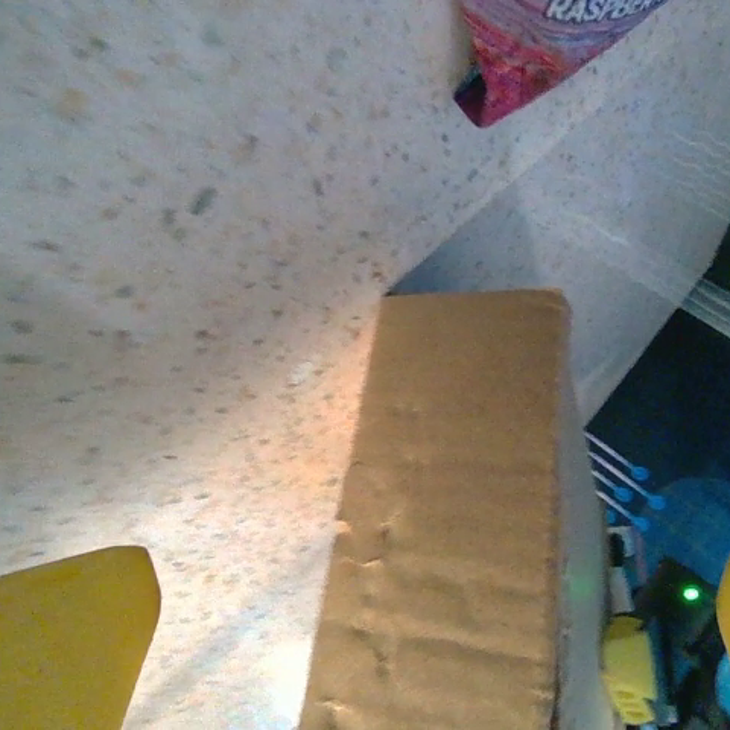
Horizontal side of the colourful snack packet where the fingertips appear: left
Vertical direction in the photo, the box @ (463, 615) to the colourful snack packet: up.
